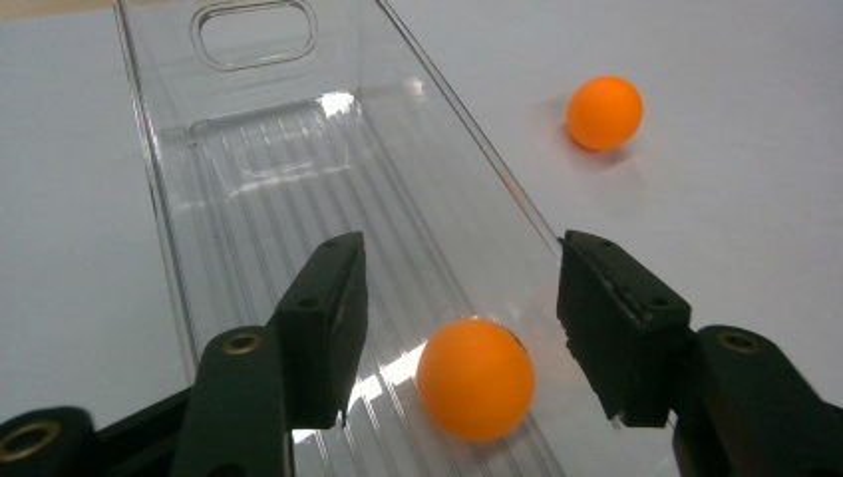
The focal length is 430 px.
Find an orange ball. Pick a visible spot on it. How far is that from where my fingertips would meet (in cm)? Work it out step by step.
Where the fingertips would meet: at (458, 267), depth ≈ 11.4 cm
Orange ball: at (476, 378), depth ≈ 14.0 cm
Ahead = object depth − fingertip depth = 14.0 − 11.4 = 2.6 cm
Right of the fingertips ≈ 0.8 cm
Down from the fingertips ≈ 3.8 cm
Straight-line distance = √(ahead² + right² + down²) = √(2.6² + 0.8² + 3.8²) = 4.7 cm
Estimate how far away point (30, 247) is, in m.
0.184
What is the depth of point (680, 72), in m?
0.304
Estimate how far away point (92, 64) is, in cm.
24.1
